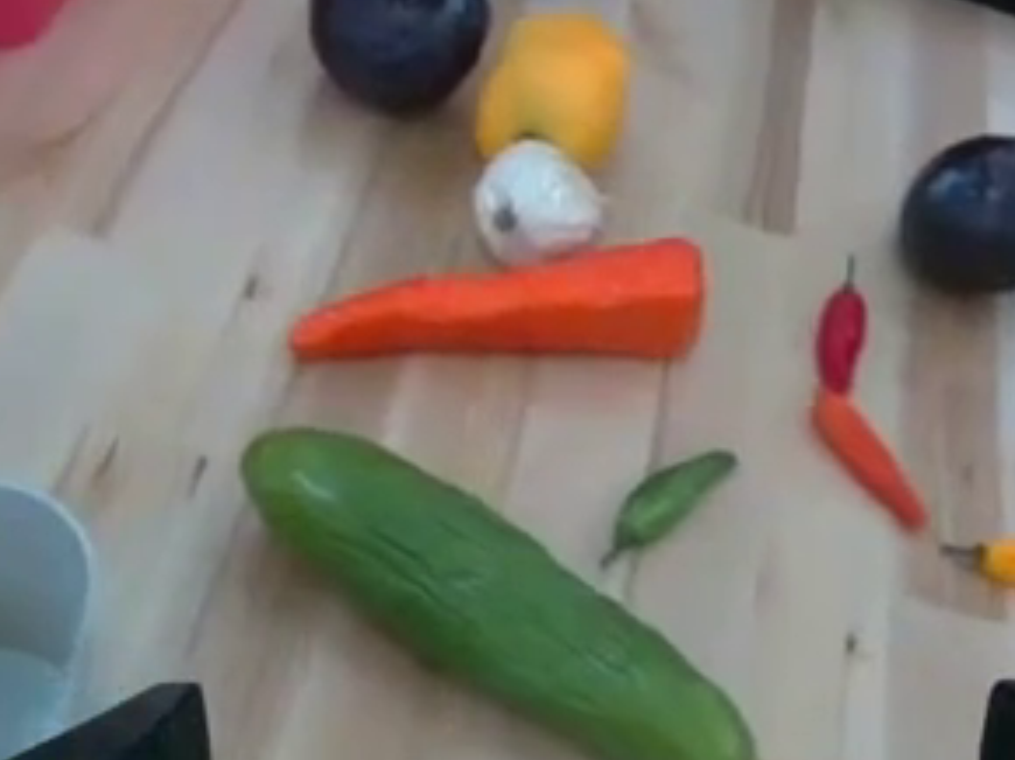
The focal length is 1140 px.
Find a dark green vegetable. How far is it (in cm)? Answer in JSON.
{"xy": [673, 492], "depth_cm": 37.0}
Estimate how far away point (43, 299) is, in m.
0.366
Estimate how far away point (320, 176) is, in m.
0.418
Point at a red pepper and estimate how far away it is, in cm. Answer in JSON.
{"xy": [845, 320], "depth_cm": 43.0}
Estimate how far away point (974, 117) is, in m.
0.526
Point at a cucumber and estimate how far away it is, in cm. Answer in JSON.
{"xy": [456, 583], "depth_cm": 30.7}
